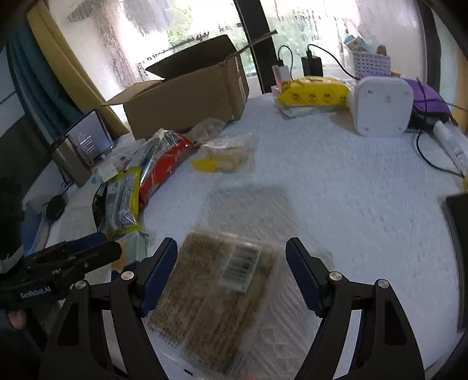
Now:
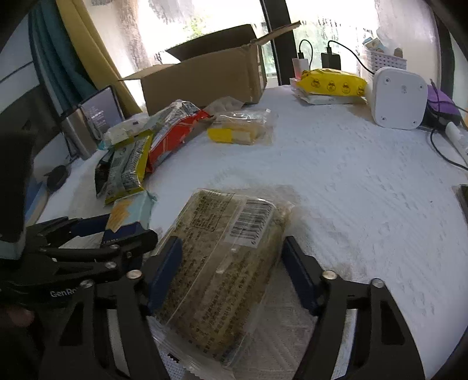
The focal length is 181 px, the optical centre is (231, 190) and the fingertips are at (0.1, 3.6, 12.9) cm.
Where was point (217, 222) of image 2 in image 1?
[210, 264]
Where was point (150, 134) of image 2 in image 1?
[138, 170]
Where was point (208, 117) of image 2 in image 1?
[191, 145]
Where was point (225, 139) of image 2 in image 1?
[209, 168]
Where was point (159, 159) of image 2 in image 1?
[150, 192]
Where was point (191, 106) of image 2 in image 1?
[174, 136]
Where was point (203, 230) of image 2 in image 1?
[199, 270]
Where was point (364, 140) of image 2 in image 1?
[346, 157]
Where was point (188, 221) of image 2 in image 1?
[185, 261]
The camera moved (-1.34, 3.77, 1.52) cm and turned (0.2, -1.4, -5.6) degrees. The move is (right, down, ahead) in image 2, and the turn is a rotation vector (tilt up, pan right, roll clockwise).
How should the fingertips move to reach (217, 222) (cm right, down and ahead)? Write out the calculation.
Same point in image 1: (210, 264)
Lens distortion: too large to triangulate
Estimated depth ≈ 12.6 cm
Right of the camera = (x - centre x) × depth / focal length = (217 - 231) × 12.6 / 181 = -1.0 cm
Down from the camera = (y - centre y) × depth / focal length = (222 - 190) × 12.6 / 181 = 2.2 cm
From the fingertips = (right, down, depth) - fingertips = (-1.0, 2.2, 12.6) - (0.1, 3.6, 12.9) = (-1.1, -1.4, -0.3) cm
Is that point where the fingertips would close? maybe
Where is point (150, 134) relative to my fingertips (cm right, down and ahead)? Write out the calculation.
Same point in image 1: (138, 170)
Lens distortion: too large to triangulate
Estimated depth ≈ 23.0 cm
Right of the camera ≈ -11.6 cm
Down from the camera ≈ -8.1 cm
From the fingertips = (right, down, depth) - fingertips = (-11.6, -8.1, 23.0) - (0.1, 3.6, 12.9) = (-11.7, -11.7, 10.1) cm
Is that point where the fingertips would close? no
